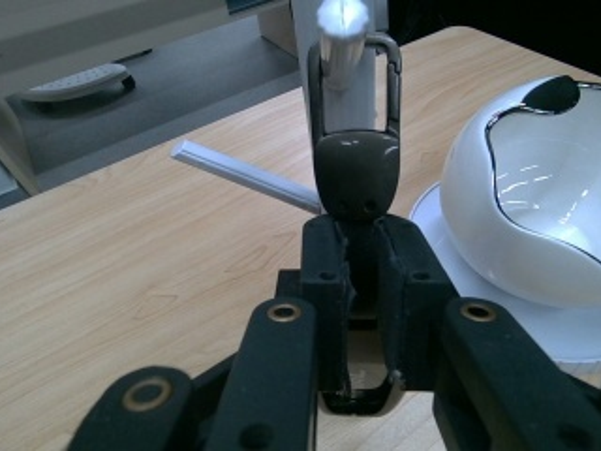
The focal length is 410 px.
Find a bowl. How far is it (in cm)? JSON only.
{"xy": [573, 179], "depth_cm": 27.4}
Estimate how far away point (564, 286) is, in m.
0.20
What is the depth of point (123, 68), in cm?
162.8
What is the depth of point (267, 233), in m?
0.32
